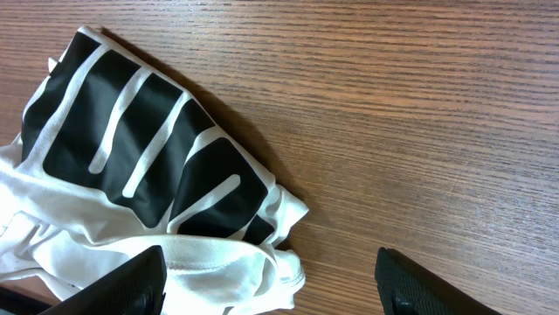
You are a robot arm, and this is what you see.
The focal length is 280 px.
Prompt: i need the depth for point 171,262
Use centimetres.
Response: about 15.5 centimetres

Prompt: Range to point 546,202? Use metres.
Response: about 0.144 metres

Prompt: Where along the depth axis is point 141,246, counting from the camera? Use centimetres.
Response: about 15.9 centimetres

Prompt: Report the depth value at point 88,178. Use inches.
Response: about 7.0 inches

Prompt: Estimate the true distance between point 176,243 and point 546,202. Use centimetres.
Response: about 19.3 centimetres

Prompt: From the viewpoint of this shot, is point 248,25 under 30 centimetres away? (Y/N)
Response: Y

